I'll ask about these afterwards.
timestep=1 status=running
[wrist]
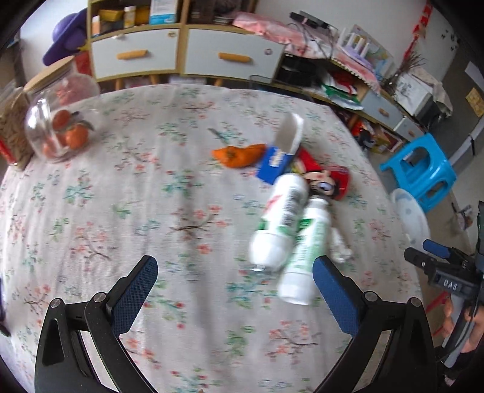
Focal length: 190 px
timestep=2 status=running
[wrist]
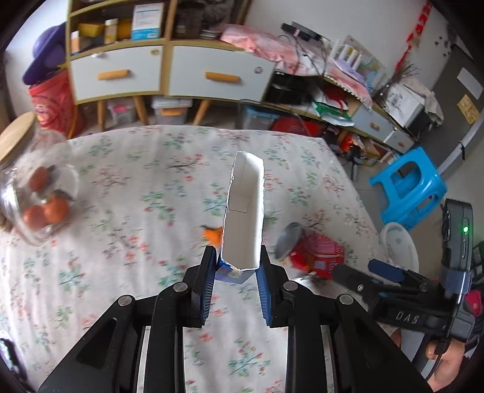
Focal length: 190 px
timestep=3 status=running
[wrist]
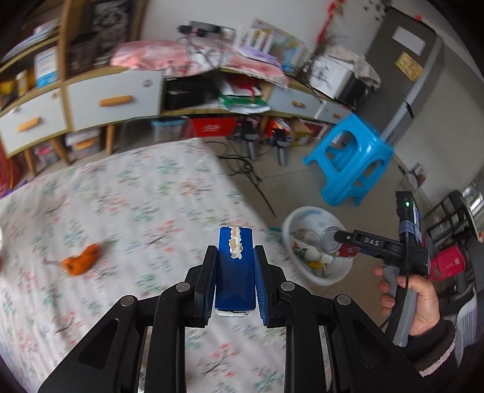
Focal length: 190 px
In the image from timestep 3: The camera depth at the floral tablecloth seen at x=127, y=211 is 280 millimetres.
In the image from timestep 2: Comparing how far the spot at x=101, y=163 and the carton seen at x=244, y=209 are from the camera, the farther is the spot at x=101, y=163.
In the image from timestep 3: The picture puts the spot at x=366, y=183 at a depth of 1055 millimetres.
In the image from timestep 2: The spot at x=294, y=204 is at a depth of 295 millimetres.
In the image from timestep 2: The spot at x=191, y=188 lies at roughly 257 millimetres from the camera.
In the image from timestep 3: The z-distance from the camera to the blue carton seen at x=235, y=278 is 98 millimetres.
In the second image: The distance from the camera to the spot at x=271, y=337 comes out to 180 millimetres.
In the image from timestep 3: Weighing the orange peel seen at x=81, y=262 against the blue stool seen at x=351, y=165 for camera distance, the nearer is the orange peel.
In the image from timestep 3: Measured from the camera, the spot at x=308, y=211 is 449 millimetres away.
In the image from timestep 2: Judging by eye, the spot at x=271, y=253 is 240 millimetres from the camera.
